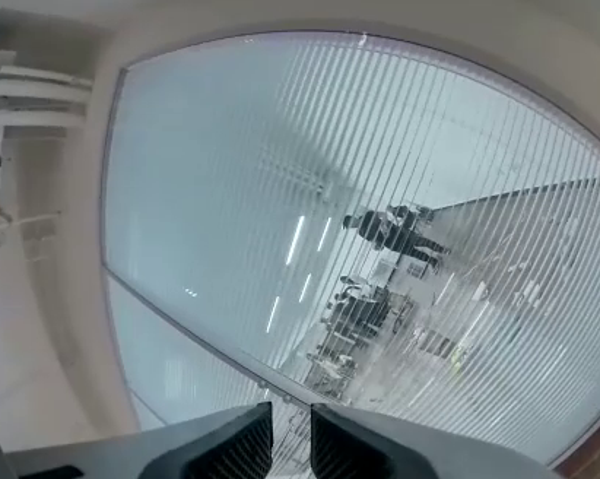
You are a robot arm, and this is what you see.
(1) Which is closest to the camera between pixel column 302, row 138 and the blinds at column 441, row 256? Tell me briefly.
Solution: The blinds at column 441, row 256 is closer to the camera.
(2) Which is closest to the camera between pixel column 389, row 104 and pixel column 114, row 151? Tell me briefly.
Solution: Pixel column 389, row 104 is closer to the camera.
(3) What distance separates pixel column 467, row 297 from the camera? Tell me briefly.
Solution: It's roughly 15.4 inches from the lens.
